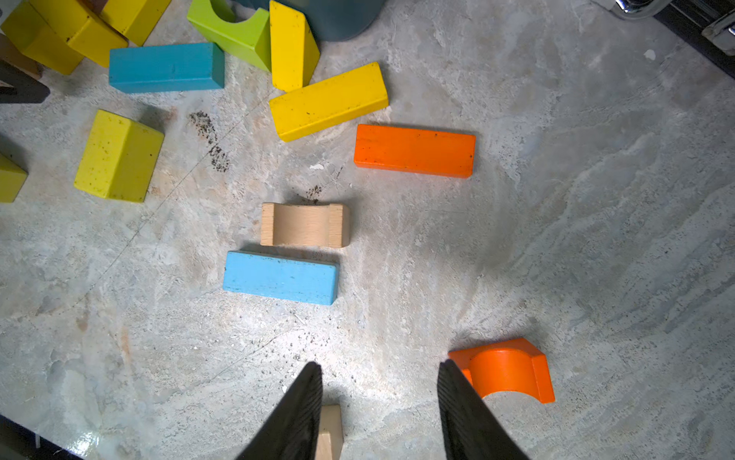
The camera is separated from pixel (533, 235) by 202 millimeters.
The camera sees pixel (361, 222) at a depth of 210 millimeters.
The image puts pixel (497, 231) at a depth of 203 millimeters.
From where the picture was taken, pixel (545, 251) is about 201 millimeters away.
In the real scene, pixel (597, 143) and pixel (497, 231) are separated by 101 millimeters, point to point.
